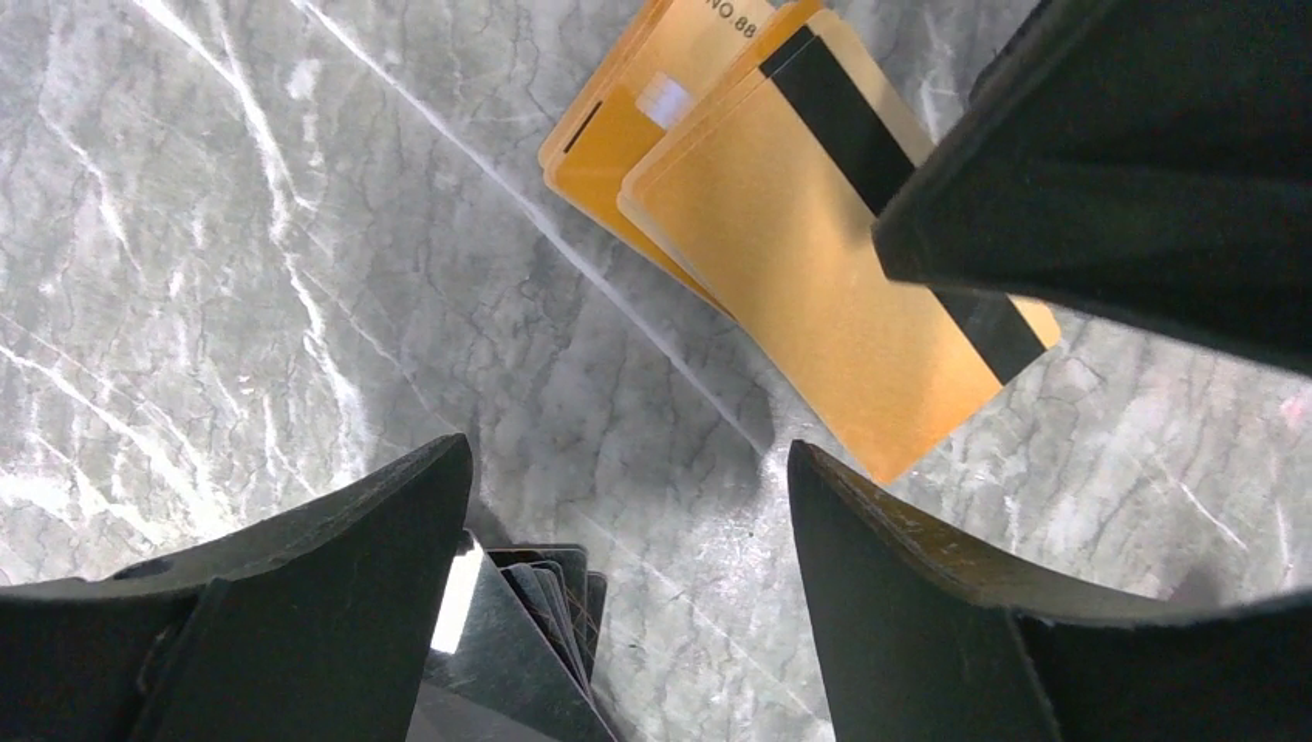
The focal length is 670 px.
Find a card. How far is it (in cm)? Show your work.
Pixel: (763, 194)
Opposite edges: (730, 105), (986, 401)
Apparent size = sqrt((986 - 730)^2 + (401 - 105)^2) = 391 px
Real size: about 8.6 cm
Distance from the camera = focal length * real size / apparent size = 670 * 8.6 / 391 = 14.7 cm
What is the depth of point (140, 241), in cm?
14.0
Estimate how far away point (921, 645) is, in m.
0.076
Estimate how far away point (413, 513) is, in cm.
11.6
